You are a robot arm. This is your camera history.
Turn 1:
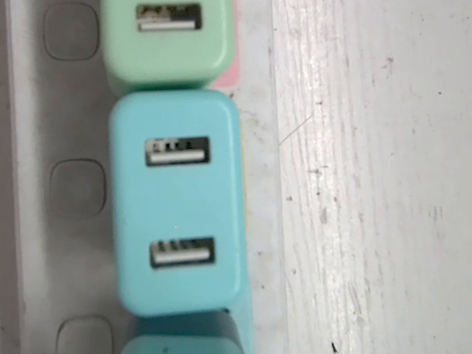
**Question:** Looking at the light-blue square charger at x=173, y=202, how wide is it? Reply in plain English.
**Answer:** I'd put it at 1.0 in.

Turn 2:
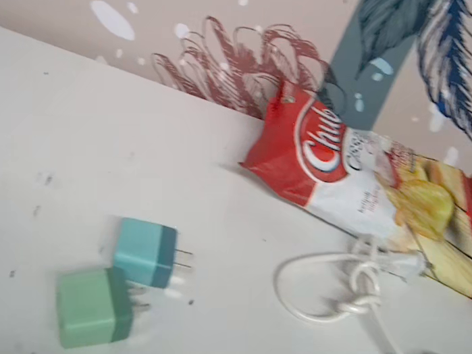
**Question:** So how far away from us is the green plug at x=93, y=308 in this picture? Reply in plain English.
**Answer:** I'd estimate 11.7 in.

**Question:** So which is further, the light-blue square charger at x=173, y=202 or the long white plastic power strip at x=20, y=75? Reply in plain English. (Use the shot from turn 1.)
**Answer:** The farther one is the long white plastic power strip.

